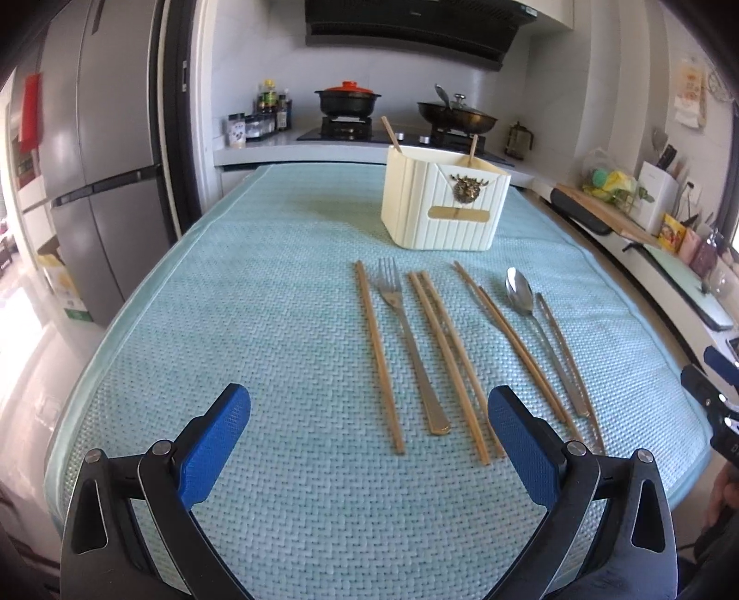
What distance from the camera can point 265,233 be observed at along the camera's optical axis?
1.273ft

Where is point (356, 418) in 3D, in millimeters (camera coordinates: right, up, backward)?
(-7, -79, -189)

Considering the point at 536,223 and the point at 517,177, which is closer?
the point at 536,223

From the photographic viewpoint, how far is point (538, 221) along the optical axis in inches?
22.12

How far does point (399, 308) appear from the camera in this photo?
28.1 cm

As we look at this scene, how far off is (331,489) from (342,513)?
0.057 ft

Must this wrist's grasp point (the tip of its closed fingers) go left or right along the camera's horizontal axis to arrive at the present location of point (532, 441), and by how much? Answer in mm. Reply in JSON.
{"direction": "right", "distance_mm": 51}

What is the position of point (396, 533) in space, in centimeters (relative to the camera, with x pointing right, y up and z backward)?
(1.7, -13.1, -12.5)

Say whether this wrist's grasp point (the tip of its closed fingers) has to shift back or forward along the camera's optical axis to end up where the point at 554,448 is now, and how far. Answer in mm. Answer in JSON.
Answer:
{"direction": "back", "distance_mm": 68}

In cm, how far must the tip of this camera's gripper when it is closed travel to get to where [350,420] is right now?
7.4

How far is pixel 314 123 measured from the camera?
3.638ft

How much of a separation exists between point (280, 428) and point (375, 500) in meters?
0.080

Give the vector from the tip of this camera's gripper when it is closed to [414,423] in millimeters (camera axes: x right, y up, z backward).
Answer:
(34, -48, -57)

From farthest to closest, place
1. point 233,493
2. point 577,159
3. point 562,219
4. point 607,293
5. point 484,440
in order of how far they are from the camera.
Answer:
point 577,159 > point 562,219 > point 607,293 > point 484,440 > point 233,493

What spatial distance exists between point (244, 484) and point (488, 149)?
4.945 feet

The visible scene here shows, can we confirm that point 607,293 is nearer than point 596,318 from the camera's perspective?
No

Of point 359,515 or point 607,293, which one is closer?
point 359,515

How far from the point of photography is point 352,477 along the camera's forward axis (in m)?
0.153

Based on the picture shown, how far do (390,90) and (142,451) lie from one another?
1422mm

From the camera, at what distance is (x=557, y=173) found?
2.848 feet

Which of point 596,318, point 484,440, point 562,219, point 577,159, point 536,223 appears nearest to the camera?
point 484,440

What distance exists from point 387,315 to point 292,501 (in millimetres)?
188

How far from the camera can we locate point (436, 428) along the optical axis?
0.599 ft

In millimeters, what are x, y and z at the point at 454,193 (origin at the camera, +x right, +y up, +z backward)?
(110, 141, -329)

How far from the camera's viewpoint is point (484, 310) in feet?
0.957

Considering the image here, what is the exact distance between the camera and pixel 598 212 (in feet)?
1.640

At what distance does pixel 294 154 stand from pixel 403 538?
84.1 centimetres
